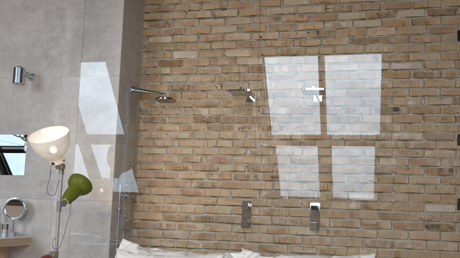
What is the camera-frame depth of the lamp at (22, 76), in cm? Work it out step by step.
Edges: (13, 75), (34, 75)
Real size across the line of sight ≈ 20.0 cm
Apparent size = 34 - 13 = 21 px
Focal length ≈ 510 px
Distance from the camera = focal length × real size / apparent size = 510 × 20.0 / 21 = 485.7 cm
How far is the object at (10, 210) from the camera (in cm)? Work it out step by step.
Edges: (25, 204), (9, 235)
Real size across the line of sight ≈ 31.4 cm
Apparent size = √((25 - 9)² + (235 - 204)²) = 35 px
Distance from the camera = focal length × real size / apparent size = 510 × 31.4 / 35 = 457.5 cm
